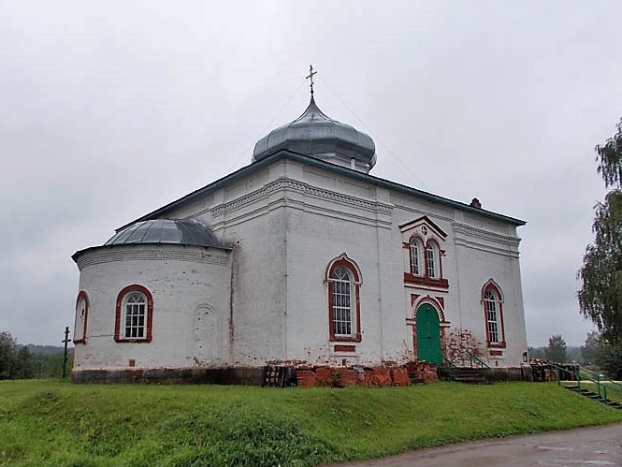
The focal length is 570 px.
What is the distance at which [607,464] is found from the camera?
391 inches

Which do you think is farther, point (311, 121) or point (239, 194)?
point (311, 121)

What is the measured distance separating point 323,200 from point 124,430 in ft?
33.6

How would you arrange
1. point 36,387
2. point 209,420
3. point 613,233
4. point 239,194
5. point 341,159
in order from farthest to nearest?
point 613,233, point 341,159, point 239,194, point 36,387, point 209,420

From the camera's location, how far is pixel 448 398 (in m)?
15.2

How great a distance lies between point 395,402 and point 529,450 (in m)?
3.16

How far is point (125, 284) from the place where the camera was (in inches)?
684

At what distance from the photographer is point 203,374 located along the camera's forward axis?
678 inches

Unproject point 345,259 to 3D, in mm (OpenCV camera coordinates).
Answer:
(1089, 830, 18260)

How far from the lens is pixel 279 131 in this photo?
23084 millimetres

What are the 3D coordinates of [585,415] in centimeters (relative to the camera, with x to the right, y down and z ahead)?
(764, 505, 1628)

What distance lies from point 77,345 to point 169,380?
349 centimetres

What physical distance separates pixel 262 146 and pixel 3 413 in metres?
15.7

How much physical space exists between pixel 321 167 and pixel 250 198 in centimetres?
246

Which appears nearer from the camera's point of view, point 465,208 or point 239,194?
point 239,194

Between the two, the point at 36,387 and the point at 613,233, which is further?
the point at 613,233

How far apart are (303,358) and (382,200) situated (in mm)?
6523

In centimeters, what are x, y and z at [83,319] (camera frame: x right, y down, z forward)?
(-719, 272, 1787)

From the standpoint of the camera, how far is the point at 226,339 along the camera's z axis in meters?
17.9

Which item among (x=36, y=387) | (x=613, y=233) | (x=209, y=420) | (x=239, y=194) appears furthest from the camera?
(x=613, y=233)

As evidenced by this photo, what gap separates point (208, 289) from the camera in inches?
709

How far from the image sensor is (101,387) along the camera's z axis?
1345cm

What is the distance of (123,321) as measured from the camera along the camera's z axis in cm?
1717
